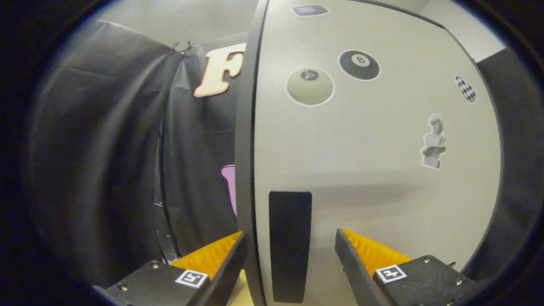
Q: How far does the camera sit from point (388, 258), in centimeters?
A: ~7 cm
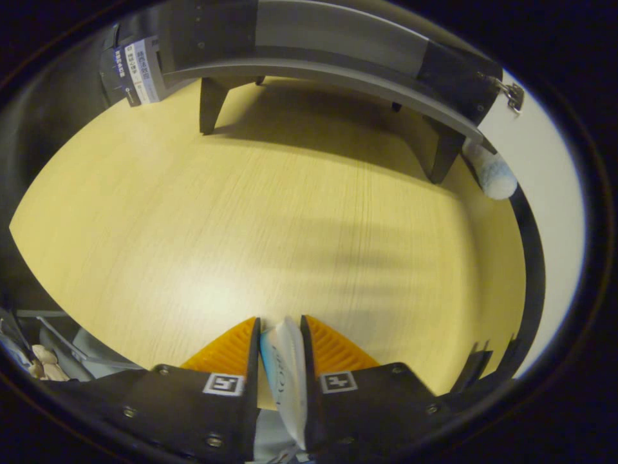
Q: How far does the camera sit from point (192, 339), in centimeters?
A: ~12 cm
